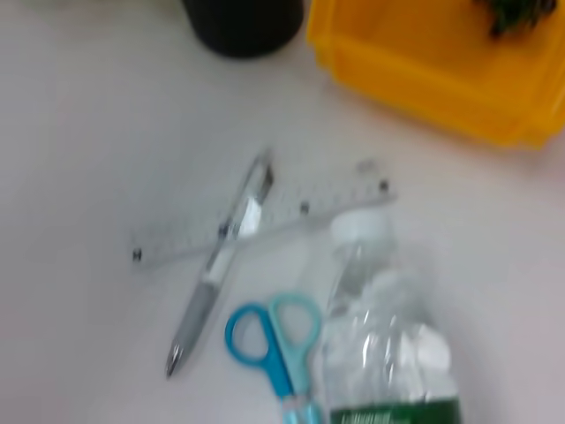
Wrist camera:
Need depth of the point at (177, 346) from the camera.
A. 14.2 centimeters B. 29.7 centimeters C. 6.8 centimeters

B.

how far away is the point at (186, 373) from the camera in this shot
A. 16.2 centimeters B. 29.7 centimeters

B.

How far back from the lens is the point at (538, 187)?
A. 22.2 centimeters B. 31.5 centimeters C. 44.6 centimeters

B.

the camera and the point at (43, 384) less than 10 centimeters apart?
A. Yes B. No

B.

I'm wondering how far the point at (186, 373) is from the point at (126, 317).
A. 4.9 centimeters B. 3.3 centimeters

A.

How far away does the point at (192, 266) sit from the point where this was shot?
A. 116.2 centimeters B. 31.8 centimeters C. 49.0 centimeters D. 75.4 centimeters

B.

